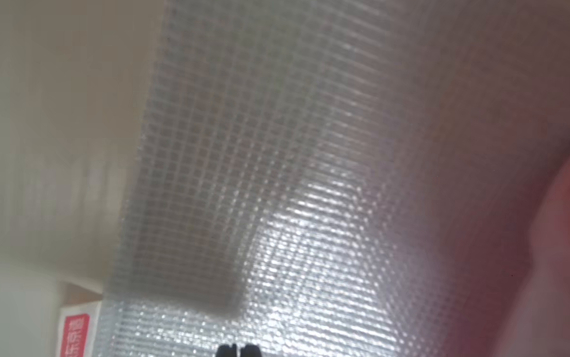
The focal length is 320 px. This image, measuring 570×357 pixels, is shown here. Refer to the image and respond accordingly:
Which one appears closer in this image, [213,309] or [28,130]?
[28,130]

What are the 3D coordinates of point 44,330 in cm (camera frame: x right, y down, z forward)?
(-7.8, 4.6, 9.4)

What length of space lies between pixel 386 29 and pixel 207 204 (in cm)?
6.3

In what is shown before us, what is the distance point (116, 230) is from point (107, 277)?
1.6cm

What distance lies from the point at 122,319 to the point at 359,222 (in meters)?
0.081

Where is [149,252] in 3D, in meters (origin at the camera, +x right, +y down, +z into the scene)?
(-0.041, 0.021, 0.092)

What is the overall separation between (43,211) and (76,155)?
1.9 centimetres

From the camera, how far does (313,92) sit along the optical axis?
85 millimetres

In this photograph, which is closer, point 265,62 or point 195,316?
point 265,62

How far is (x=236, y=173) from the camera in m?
0.090

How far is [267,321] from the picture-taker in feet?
0.359

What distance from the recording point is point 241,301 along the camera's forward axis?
105 millimetres

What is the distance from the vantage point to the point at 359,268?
0.110 meters

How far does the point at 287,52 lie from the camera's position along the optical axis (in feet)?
0.260

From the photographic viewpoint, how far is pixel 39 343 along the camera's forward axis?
0.095 m

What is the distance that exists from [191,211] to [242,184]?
0.017 meters

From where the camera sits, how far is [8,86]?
2.65 inches

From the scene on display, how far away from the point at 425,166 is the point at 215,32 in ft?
0.226

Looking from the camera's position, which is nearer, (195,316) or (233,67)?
(233,67)

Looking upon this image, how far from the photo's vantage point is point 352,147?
0.093 metres

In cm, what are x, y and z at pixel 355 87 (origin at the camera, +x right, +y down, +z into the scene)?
(1.7, -2.2, 8.6)
